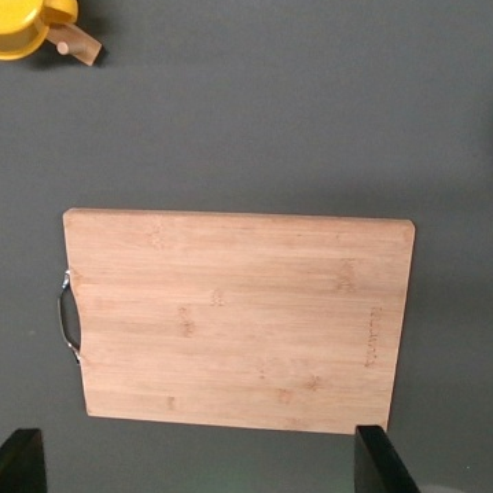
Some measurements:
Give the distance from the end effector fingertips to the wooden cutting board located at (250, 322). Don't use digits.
Thirty-seven centimetres.

